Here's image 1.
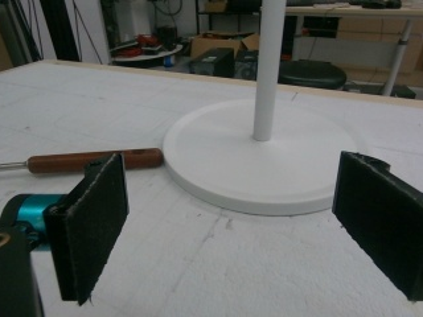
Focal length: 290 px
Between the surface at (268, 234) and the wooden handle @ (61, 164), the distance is 19.7 cm.
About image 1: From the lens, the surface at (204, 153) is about 27.9 cm away.
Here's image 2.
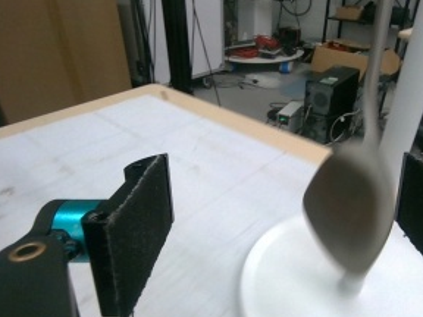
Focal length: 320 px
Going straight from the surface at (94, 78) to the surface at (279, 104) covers 131.1 cm.
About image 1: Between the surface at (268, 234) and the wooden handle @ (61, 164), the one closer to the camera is the surface at (268, 234).
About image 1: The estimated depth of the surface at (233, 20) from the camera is 315.5 cm.
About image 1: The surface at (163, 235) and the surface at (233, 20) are 335.4 cm apart.
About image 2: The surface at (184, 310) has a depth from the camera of 29.0 cm.
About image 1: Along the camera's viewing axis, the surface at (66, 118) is 38.5 cm out.
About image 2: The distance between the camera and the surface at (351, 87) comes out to 177.3 cm.
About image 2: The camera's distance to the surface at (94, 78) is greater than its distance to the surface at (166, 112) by 142.5 cm.
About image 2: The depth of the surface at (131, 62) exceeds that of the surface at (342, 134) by 54.6 cm.
